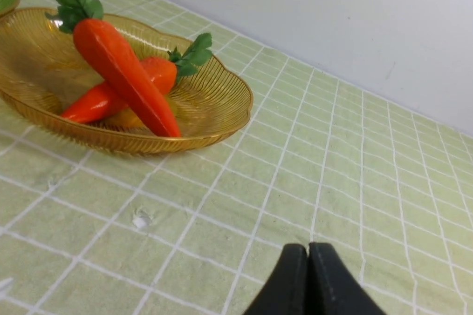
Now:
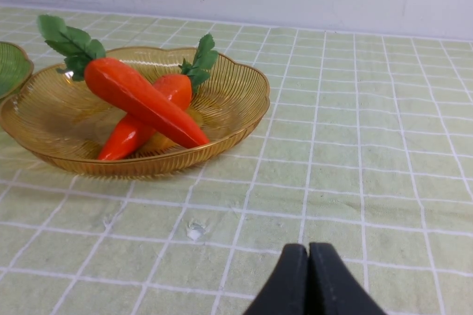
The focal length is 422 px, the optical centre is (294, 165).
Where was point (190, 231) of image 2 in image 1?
[136, 218]
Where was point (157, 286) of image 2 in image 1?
[88, 264]
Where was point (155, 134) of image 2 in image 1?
[125, 109]
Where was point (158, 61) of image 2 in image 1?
[150, 40]
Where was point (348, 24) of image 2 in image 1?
[336, 69]
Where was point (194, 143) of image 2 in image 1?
[166, 132]
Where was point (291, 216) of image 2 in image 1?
[241, 232]
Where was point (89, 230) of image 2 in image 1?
[30, 185]
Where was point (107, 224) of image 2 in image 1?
[52, 185]
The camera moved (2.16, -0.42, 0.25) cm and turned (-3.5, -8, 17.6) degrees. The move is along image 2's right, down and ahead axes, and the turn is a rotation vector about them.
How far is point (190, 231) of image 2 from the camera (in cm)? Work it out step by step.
Match in image 1: (136, 218)
Lens distortion: small
With the camera's turn undone = (136, 218) rotated by (3.5, 8, -17.6) degrees = (219, 225)
Shift in x = 219 − 190 = 29 px
Pixels from centre = 219 − 294 = -75 px
Depth = (focal length × move right − pixels from centre × move ahead) ÷ shift = (422 × 2.16 − (-75) × 0.25) ÷ 29 = (911.52 − (-18.75)) ÷ 29 = 930.27 ÷ 29 = 32.1 cm
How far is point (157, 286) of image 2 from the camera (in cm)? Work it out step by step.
Match in image 1: (88, 264)
Lens distortion: small
With the camera's turn undone = (88, 264) rotated by (3.5, 8, -17.6) degrees = (191, 278)
Shift in x = 191 − 157 = 34 px
Pixels from centre = 191 − 294 = -103 px
Depth = (focal length × move right − pixels from centre × move ahead) ÷ shift = (422 × 2.16 − (-103) × 0.25) ÷ 34 = (911.52 − (-25.75)) ÷ 34 = 937.27 ÷ 34 = 27.6 cm
